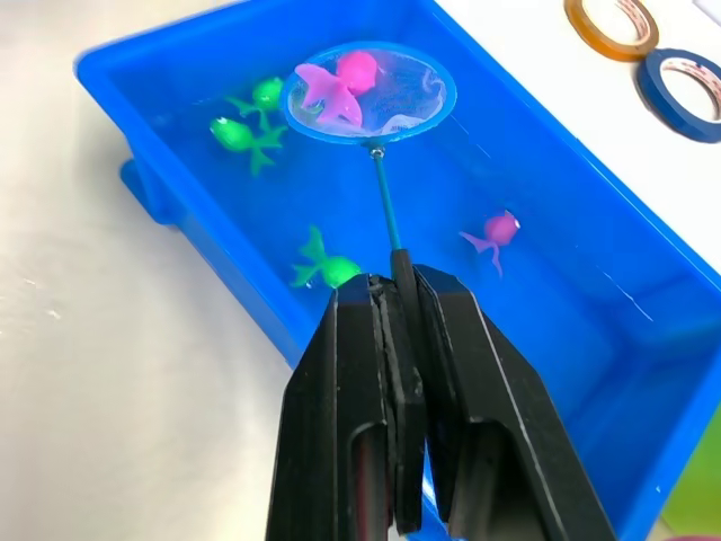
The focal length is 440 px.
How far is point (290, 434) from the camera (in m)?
0.060
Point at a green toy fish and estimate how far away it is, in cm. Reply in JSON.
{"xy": [336, 269], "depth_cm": 22.4}
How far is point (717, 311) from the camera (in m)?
0.229
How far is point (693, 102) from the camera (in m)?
0.433
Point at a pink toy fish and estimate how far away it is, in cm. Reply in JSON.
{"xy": [501, 228], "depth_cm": 25.9}
